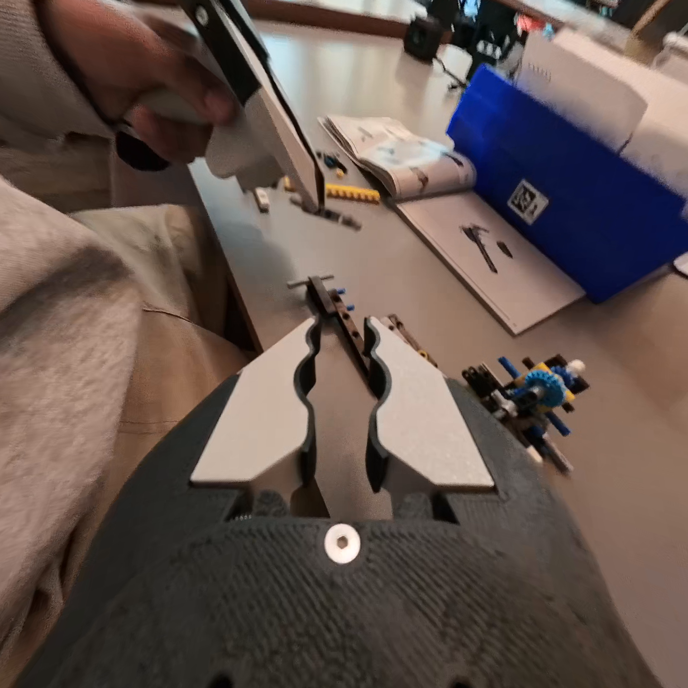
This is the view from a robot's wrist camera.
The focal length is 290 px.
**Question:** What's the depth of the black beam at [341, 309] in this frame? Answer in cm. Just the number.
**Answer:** 21.9

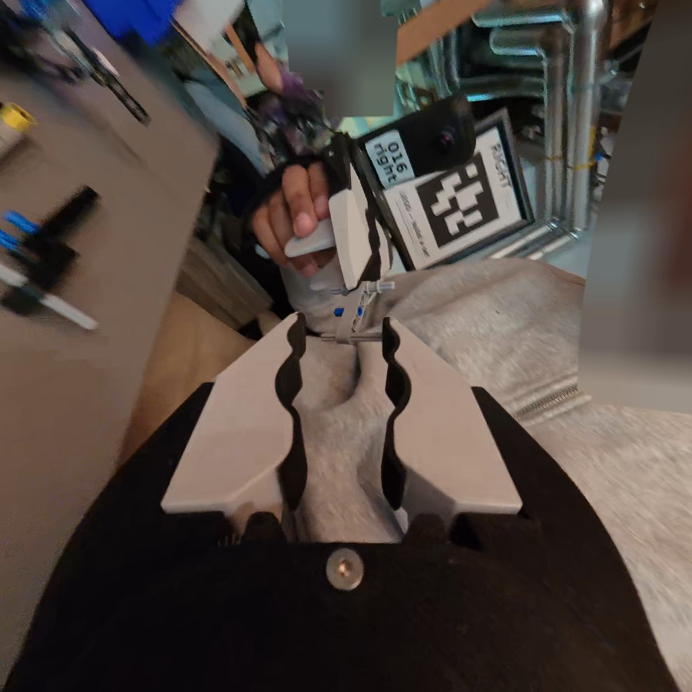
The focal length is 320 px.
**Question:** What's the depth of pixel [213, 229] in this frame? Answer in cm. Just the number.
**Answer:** 210.6

